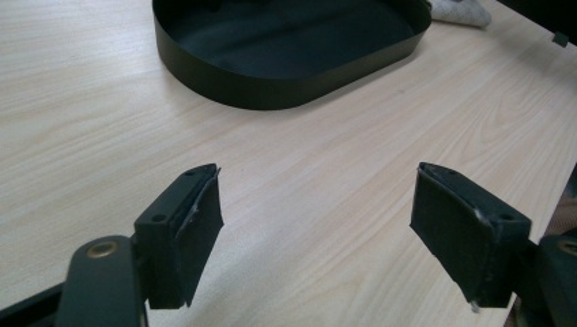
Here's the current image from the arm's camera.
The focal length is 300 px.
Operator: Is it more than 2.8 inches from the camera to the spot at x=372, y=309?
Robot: Yes.
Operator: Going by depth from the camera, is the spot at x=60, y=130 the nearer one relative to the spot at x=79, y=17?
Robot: Yes.
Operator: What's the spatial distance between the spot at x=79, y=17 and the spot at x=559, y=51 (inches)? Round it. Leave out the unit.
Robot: 23
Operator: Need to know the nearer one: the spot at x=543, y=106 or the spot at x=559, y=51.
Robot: spot at x=543, y=106
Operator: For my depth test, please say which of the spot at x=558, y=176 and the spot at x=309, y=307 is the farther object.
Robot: spot at x=558, y=176
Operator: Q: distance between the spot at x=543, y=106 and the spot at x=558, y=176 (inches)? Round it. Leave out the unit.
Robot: 4
